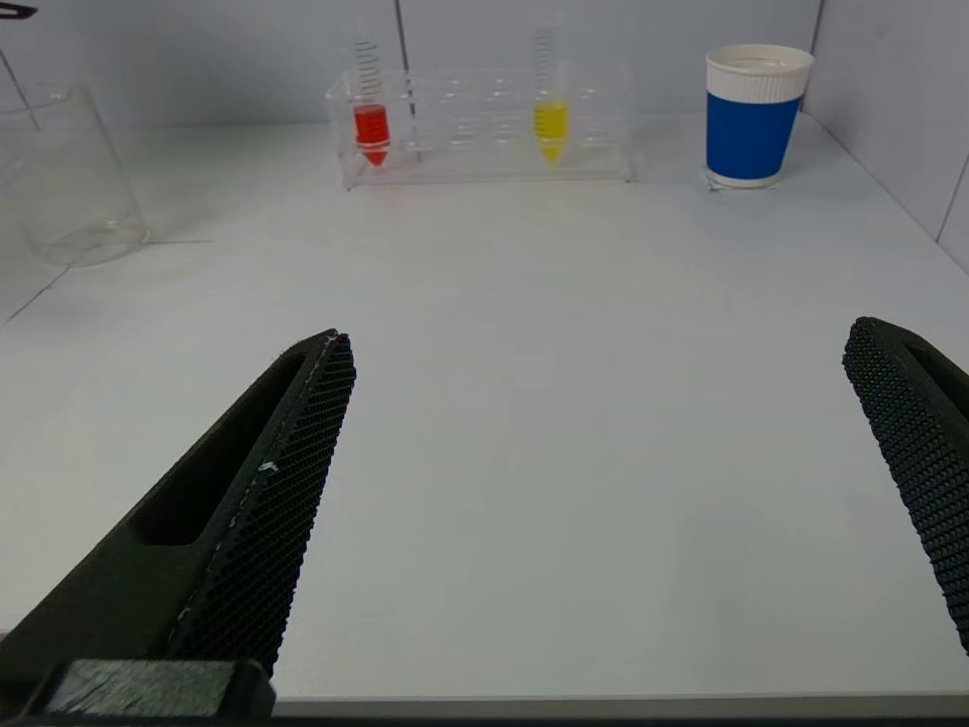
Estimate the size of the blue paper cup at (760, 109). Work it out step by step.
Actual size ≈ 11.1 cm
Endpoints: (760, 44), (760, 186)
Size in pixels = 186 - 44 = 142 px
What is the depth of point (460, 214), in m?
0.500
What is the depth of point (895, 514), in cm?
26.8
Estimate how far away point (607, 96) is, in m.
0.652
